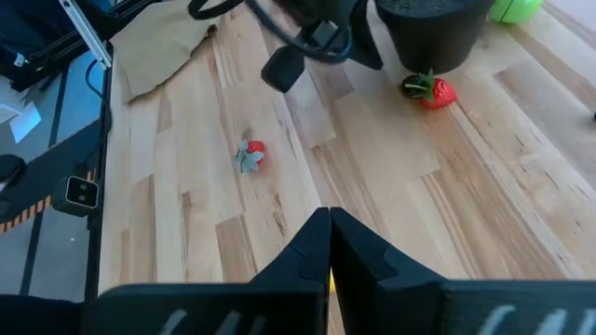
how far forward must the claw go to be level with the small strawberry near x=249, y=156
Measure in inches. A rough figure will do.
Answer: 10 inches
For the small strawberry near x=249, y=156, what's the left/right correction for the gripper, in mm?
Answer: left 77 millimeters
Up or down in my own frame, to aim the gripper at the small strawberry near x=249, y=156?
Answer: down
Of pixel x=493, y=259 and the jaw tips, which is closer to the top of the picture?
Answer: the jaw tips
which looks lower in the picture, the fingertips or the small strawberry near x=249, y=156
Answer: the fingertips
